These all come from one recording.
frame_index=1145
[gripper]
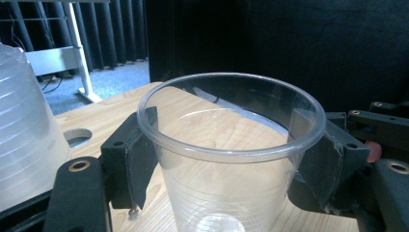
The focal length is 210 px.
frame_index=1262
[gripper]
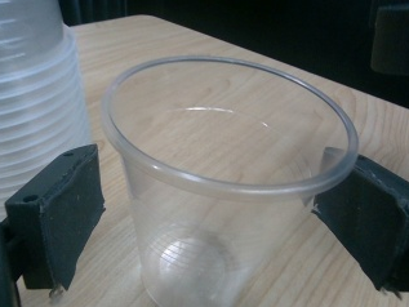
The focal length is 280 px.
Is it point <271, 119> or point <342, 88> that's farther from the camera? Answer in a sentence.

Of the two, point <271, 119> and point <342, 88>, the farther is point <342, 88>.

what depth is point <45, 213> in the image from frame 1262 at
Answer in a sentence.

The depth at point <45, 213> in the image from frame 1262 is 6.4 centimeters.

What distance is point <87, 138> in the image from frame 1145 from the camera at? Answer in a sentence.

The camera sees point <87, 138> in the image from frame 1145 at a depth of 34.3 centimeters.

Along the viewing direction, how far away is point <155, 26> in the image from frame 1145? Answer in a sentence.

Along the camera's viewing axis, point <155, 26> in the image from frame 1145 is 126.9 centimeters out.

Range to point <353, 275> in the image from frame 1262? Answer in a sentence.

The depth at point <353, 275> in the image from frame 1262 is 15.2 centimeters.

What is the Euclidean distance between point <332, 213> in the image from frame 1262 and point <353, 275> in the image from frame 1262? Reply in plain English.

Straight-line distance, point <332, 213> in the image from frame 1262 to point <353, 275> in the image from frame 1262: 8.4 centimeters.

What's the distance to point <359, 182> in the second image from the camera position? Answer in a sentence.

Measured from the camera, point <359, 182> in the second image is 8.0 centimeters away.

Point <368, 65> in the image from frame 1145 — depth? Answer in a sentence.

The distance between the lens and point <368, 65> in the image from frame 1145 is 82.7 centimeters.

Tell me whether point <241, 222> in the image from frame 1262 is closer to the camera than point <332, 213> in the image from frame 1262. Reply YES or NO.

YES

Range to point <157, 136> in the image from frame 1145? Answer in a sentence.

The distance between the lens and point <157, 136> in the image from frame 1145 is 6.9 centimeters.

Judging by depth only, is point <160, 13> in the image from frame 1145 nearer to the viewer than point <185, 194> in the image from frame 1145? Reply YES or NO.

NO

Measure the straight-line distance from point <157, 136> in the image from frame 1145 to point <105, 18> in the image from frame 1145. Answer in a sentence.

The actual distance between point <157, 136> in the image from frame 1145 and point <105, 18> in the image from frame 1145 is close to 223.3 centimeters.

